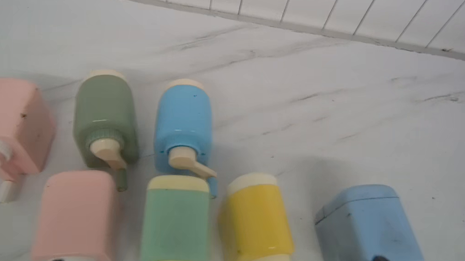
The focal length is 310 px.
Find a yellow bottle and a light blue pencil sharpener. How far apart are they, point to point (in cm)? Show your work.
Yellow bottle: pixel (255, 229), depth ≈ 24.4 cm
Light blue pencil sharpener: pixel (362, 225), depth ≈ 25.7 cm
Gap in the image plane ≈ 9.1 cm
Depth gap = 25.7 − 24.4 = 1.3 cm
Straight-line distance = √(gap in the image plane² + depth gap²) = √(9.1² + 1.3²) = 9.2 cm
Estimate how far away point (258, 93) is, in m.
0.420
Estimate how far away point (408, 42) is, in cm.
54.8
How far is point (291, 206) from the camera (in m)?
0.339
